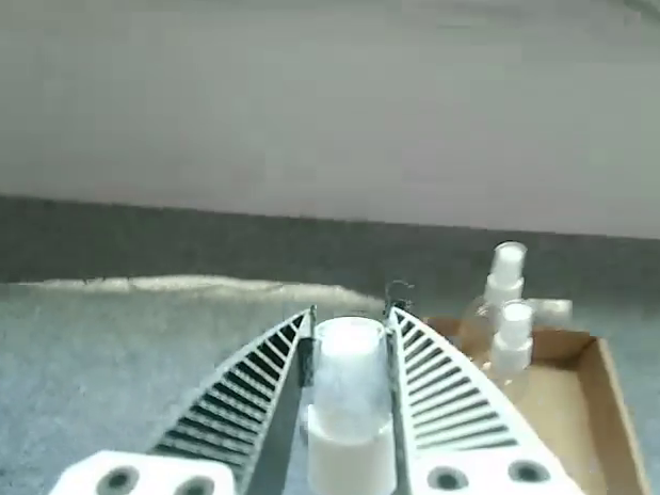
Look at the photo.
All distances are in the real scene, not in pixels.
- distance from point (558, 411) to point (305, 289)?
- Roughly 0.245 meters.
- distance from point (140, 305) to point (264, 474)?
- Roughly 0.398 meters.
- distance from point (456, 225) to point (595, 163)?
- Roughly 0.149 meters.
- Which of point (641, 266) and point (264, 474) is the camera farther from?
- Point (641, 266).
- What is the distance between the camera and point (305, 289)?
- Roughly 0.474 meters.
